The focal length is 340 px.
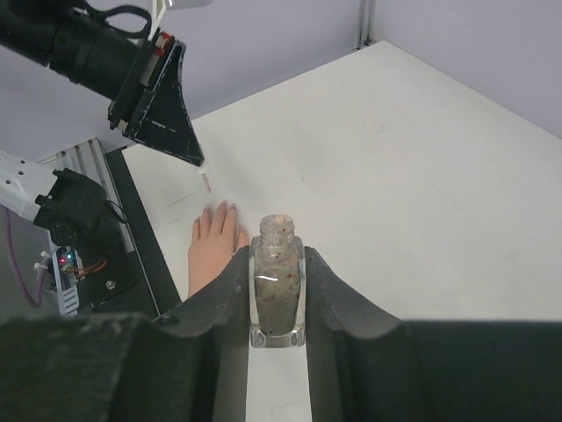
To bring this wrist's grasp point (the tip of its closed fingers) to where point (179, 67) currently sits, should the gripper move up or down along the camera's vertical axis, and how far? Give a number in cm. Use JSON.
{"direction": "up", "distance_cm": 15.5}

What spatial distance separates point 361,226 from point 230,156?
295 millimetres

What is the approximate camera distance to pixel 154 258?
1.819 feet

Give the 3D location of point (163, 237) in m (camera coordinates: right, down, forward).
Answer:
(-0.198, 0.037, 0.572)

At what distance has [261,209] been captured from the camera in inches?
23.17

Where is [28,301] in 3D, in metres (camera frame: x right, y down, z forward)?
(-0.390, 0.132, 0.521)

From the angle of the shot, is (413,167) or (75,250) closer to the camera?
(75,250)

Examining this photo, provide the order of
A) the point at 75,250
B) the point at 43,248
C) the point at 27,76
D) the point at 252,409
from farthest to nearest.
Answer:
the point at 27,76 → the point at 43,248 → the point at 75,250 → the point at 252,409

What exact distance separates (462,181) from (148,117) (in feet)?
1.652

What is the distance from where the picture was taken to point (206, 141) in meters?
0.719

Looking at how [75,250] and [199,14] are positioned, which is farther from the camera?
[199,14]

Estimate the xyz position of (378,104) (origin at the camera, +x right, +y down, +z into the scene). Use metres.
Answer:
(0.206, -0.237, 0.728)

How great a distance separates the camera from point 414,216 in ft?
1.794

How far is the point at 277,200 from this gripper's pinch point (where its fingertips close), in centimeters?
45.0

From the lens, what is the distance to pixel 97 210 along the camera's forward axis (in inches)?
18.74

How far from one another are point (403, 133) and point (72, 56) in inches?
22.23

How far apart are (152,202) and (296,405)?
1.368ft

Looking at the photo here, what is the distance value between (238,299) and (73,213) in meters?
0.440

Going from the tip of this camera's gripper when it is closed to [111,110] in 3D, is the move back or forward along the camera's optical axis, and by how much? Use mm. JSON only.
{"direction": "forward", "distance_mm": 153}

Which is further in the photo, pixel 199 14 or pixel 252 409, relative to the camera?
pixel 199 14

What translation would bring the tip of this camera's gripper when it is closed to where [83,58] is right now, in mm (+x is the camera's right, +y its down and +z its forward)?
(-162, -147, 131)

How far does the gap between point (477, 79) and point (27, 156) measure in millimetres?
955

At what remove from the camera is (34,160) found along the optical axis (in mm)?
729

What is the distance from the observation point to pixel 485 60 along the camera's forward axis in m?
0.668

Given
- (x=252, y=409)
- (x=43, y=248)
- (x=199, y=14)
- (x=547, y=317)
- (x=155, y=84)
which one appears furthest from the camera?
(x=199, y=14)

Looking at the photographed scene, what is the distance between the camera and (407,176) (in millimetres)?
599

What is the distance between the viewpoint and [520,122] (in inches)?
25.40
